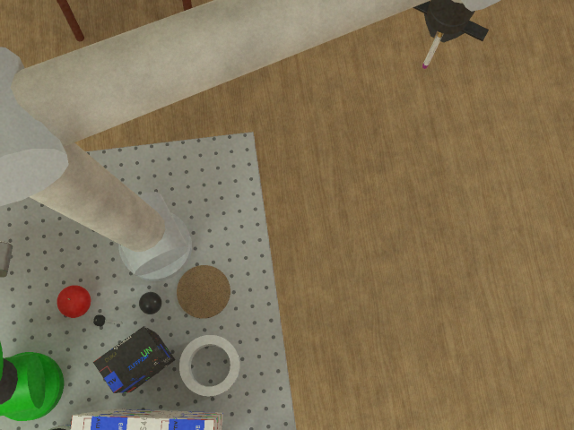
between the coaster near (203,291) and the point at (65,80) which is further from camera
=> coaster near (203,291)
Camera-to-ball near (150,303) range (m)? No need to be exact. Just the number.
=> 1.2
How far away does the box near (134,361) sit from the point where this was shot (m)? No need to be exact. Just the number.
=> 1.1
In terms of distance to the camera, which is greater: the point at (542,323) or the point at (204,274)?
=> point at (542,323)
